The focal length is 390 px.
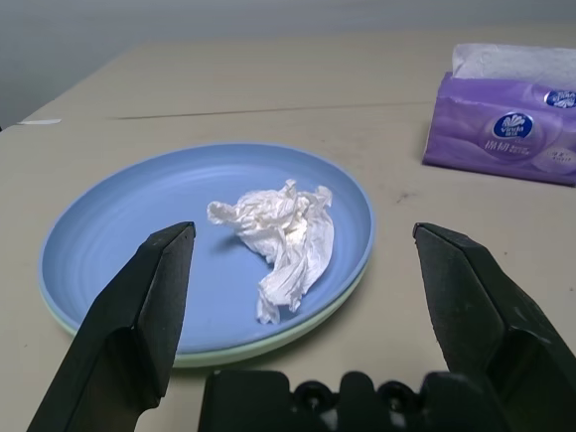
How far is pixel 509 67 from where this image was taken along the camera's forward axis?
0.329 m

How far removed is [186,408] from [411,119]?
38.9 centimetres

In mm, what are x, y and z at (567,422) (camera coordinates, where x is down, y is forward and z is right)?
(35, 68, 48)

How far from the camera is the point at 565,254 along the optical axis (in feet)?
0.807

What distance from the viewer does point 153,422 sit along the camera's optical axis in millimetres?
163

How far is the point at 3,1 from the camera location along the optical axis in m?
1.304

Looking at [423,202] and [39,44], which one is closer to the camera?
[423,202]

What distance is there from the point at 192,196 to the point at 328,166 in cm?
10.6

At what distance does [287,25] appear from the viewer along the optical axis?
1.407 meters

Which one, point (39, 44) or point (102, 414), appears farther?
point (39, 44)

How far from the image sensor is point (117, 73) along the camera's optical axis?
0.715m

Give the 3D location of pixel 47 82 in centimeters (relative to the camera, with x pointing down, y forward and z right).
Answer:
(-51.1, 145.5, -92.4)

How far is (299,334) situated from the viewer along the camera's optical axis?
6.88 inches

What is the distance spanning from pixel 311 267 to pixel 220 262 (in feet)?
0.194

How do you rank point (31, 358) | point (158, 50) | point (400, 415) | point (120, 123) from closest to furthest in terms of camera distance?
point (400, 415)
point (31, 358)
point (120, 123)
point (158, 50)

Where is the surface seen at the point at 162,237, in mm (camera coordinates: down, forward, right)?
(6, 103, -33)

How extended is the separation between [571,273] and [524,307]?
0.190 metres

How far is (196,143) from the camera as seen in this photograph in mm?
417

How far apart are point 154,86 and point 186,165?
0.373 m

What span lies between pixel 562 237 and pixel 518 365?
22.7 cm

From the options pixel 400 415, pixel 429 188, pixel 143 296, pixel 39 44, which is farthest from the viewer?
pixel 39 44

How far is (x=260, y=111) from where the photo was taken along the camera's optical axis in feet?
1.622

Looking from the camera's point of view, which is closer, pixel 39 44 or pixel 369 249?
pixel 369 249
